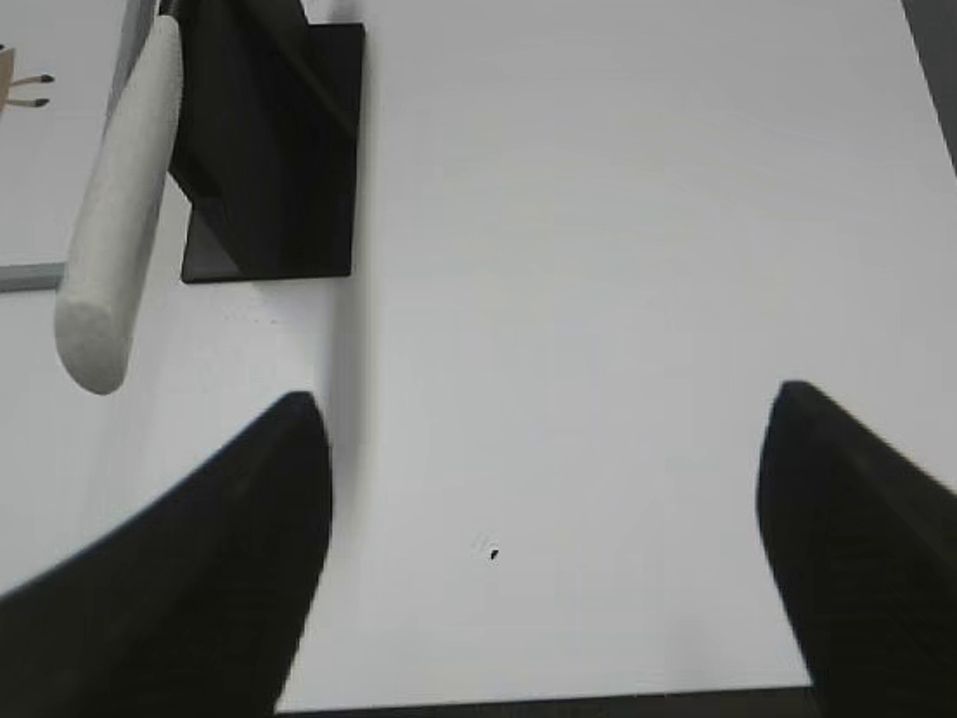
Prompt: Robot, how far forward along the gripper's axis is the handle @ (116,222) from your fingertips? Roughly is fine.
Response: 14 cm

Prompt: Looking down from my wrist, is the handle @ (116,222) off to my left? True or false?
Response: true

